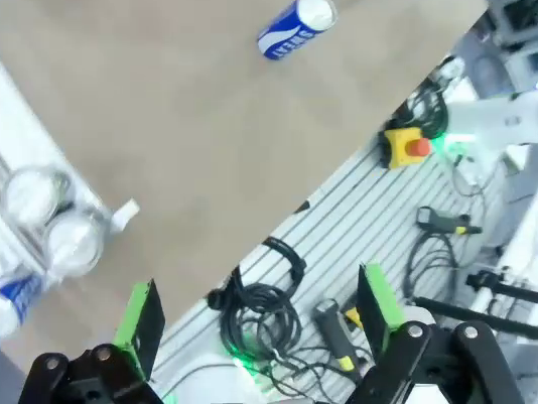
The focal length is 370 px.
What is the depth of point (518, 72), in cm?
207.9
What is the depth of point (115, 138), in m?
0.447
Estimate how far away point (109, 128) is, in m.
0.444
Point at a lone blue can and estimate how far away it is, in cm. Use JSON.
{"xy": [296, 26], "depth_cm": 39.7}
